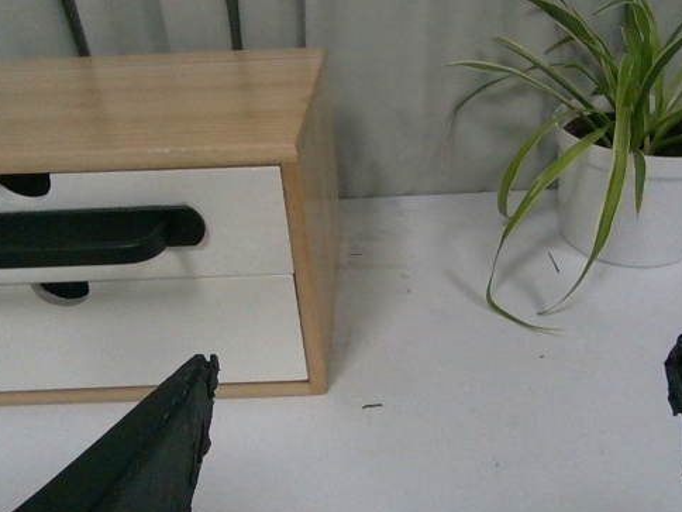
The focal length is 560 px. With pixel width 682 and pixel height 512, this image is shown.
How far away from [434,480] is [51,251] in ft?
0.920

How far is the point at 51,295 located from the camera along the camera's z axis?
39.5 cm

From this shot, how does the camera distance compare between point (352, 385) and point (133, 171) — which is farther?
point (352, 385)

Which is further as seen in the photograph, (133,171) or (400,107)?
(400,107)

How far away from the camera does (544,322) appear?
0.498 meters

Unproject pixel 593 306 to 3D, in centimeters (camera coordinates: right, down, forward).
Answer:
(23.6, 4.7, 51.1)

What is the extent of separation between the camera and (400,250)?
0.613 metres

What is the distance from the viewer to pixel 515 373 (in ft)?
1.480

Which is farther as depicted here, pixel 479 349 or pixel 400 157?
pixel 400 157

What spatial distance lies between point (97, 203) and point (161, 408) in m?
0.298

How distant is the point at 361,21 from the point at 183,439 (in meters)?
0.564

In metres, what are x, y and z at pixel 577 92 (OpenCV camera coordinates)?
(0.250, -0.173, 0.572)

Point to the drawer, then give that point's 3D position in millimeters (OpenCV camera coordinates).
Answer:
(240, 217), at (-62, -24, 353)

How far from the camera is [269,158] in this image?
0.330 m

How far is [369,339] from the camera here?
0.498 m

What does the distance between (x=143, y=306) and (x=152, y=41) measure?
338mm

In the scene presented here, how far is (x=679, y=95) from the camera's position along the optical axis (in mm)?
530

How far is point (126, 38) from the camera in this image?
593 mm
